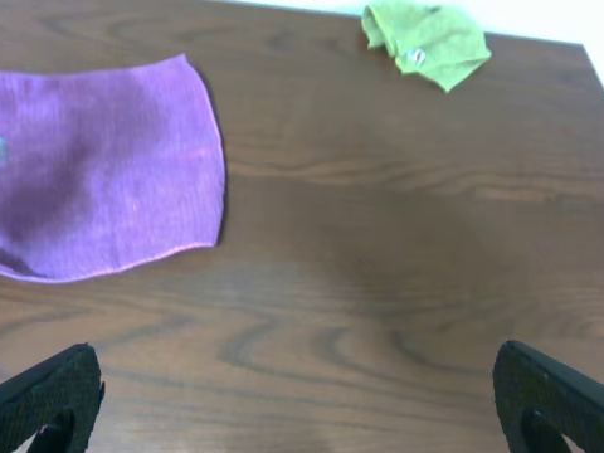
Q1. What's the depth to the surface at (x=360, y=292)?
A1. around 17.8 in

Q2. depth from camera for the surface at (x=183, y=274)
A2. around 17.0 in

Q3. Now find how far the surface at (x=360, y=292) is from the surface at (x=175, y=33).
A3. around 18.5 in

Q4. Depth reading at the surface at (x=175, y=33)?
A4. around 23.8 in

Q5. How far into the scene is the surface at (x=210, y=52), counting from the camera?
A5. around 23.5 in

